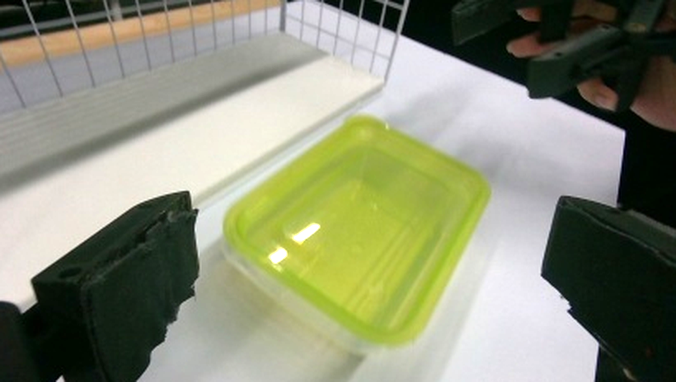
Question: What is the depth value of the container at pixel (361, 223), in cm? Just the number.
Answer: 25.8

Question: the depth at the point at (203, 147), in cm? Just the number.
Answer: 26.5

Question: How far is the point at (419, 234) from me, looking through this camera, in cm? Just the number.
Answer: 26.0

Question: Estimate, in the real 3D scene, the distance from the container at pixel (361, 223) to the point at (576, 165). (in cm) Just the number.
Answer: 25.5

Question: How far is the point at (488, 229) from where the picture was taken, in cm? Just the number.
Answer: 27.7

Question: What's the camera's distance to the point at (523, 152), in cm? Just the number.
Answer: 36.6

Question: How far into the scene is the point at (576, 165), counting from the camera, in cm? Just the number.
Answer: 36.5

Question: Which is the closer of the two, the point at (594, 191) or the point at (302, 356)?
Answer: point at (302, 356)

